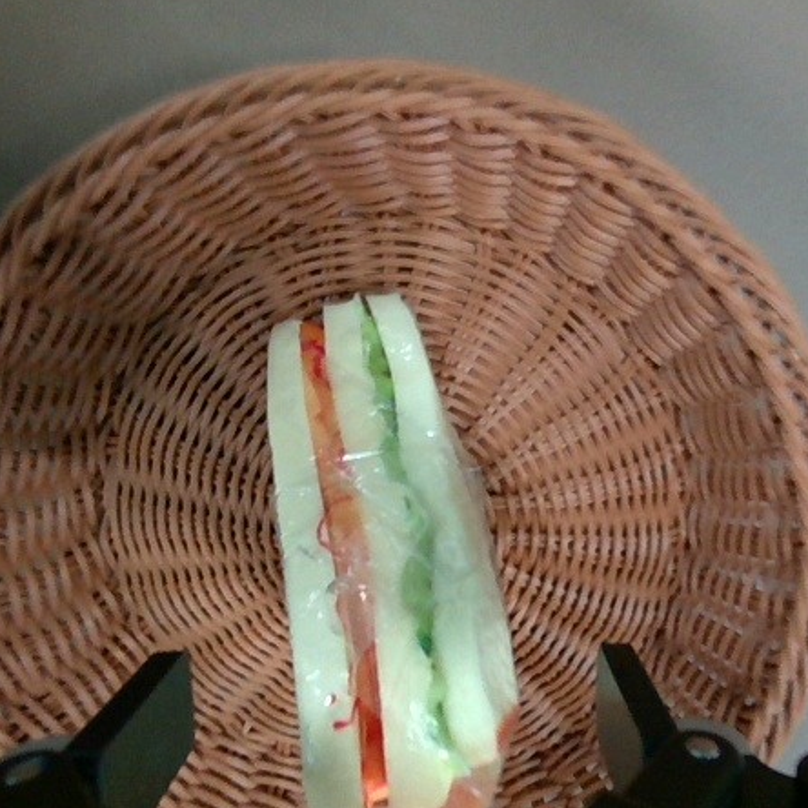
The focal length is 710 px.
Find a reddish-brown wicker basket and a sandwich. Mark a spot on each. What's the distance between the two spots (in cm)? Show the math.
Reddish-brown wicker basket: pixel (674, 397), depth: about 25.3 cm
Sandwich: pixel (388, 559), depth: about 17.3 cm
Difference in the image plane: about 9.9 cm
Depth difference = 25.3 - 17.3 = 8.0 cm
Total distance = sqrt(difference in the image plane^2 + depth difference^2) = sqrt(9.9^2 + 8.0^2) = 12.7 cm
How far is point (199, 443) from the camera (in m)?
0.25
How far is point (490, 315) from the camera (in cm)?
24.6
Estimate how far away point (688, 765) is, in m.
0.10
